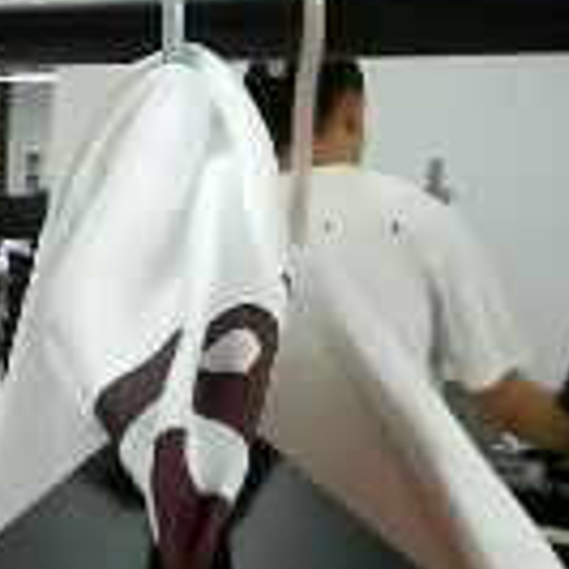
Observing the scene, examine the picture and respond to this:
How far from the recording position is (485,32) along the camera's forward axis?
0.309 metres

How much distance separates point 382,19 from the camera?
0.322 metres

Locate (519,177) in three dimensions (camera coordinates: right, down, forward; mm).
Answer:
(1126, -513, 4911)

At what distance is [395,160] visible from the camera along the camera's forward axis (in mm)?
4983

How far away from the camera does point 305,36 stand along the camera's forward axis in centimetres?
33.3

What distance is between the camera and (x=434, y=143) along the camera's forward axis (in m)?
4.970

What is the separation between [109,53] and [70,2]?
0.93 inches

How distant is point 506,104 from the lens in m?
4.939

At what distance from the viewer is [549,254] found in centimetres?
487.1

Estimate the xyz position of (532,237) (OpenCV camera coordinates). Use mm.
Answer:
(1185, -223, 4888)

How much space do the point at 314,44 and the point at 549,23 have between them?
2.92 inches

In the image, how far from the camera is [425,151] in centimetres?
497.4

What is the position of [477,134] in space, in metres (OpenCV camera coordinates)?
(0.930, -0.728, 4.948)

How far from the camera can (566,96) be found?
489.6cm

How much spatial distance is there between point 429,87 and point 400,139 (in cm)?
29.1
